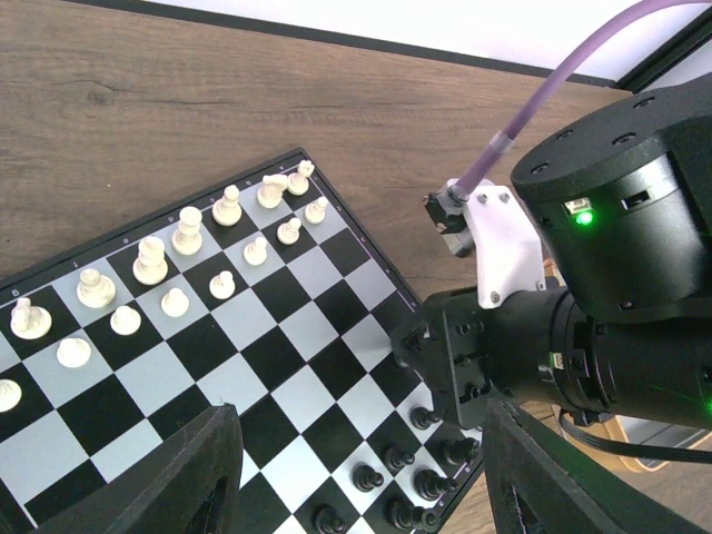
> Where is the small black pawn at pixel column 431, row 486 vertically relative to where my hand is pointing, in the wrist camera image?
7.0 inches down
> lateral offset of the board at pixel column 293, row 350 from the gripper fingers?
1.8 inches left
> Would a 12 inches advance of the TCP along its approach vector fall short of the board at pixel column 293, row 350?
no
> How far in front of the end effector tip, along its axis, is the small black pawn at pixel column 431, row 486?
~5.0 inches
> Is the small black pawn at pixel column 431, row 486 to the gripper's left or to its right?
right
